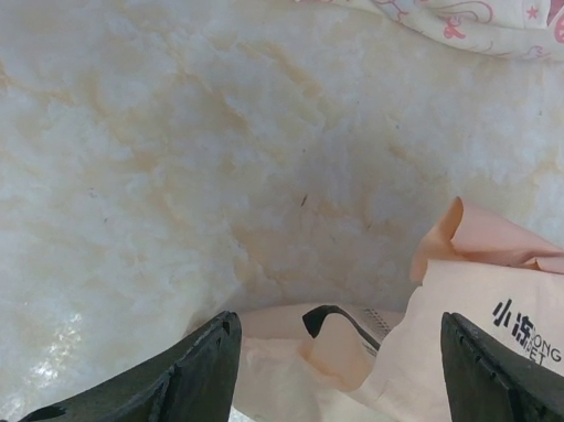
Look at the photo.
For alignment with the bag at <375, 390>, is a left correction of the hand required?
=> no
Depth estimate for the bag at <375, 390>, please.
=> about 0.169 m
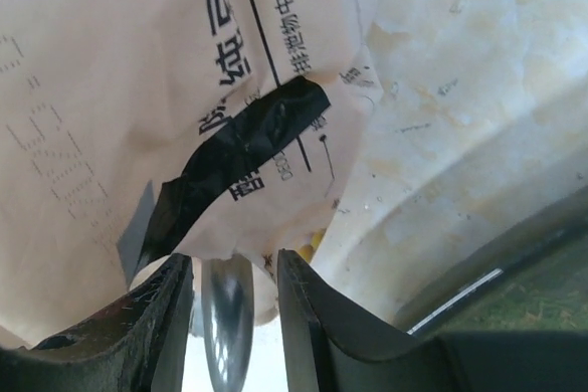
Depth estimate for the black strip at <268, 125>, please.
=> about 0.132 m
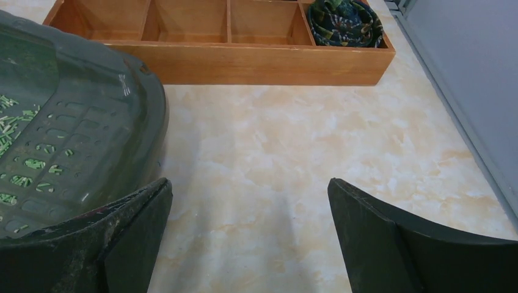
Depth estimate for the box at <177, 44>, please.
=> about 0.244 m
